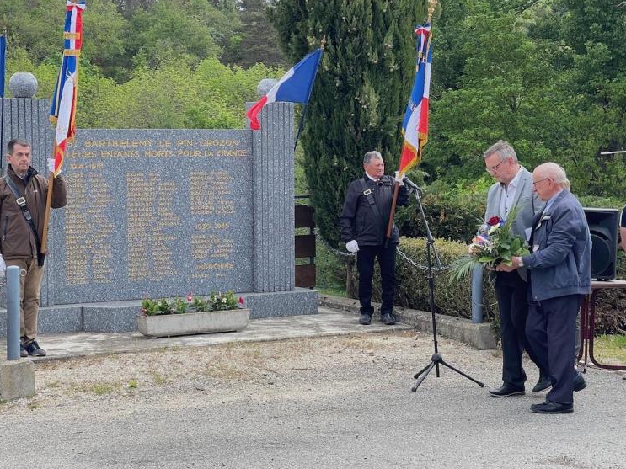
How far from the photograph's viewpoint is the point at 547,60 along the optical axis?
33472 mm

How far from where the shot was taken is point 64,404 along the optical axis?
7057 millimetres

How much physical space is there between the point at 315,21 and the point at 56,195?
4.66m

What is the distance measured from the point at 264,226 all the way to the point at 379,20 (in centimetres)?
303

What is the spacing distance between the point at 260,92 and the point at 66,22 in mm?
3368

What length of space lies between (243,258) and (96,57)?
70979mm

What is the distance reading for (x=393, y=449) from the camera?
18.7ft

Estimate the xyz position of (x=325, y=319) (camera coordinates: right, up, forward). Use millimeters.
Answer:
(147, -992, 10846)

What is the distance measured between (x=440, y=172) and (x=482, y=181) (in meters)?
11.2

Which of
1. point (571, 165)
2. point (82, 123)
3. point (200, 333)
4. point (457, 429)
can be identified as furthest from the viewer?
point (82, 123)

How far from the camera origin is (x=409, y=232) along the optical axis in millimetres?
12218

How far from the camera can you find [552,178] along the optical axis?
687 cm

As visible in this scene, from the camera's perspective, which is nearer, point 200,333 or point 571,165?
point 200,333

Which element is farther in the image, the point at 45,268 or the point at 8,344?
the point at 45,268

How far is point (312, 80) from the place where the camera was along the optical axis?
11.2 m

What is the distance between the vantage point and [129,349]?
8.80 m

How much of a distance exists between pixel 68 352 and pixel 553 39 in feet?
95.3

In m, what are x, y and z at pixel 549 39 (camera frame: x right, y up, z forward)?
(8.69, 7.14, 34.23)

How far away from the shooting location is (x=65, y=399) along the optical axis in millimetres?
7197

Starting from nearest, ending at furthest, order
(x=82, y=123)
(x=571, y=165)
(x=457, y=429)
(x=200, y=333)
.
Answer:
(x=457, y=429)
(x=200, y=333)
(x=571, y=165)
(x=82, y=123)

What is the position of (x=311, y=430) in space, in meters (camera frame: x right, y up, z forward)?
(-0.01, -1.32, 6.23)

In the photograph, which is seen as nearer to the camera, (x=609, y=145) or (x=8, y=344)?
(x=8, y=344)

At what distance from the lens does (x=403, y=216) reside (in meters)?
11.9
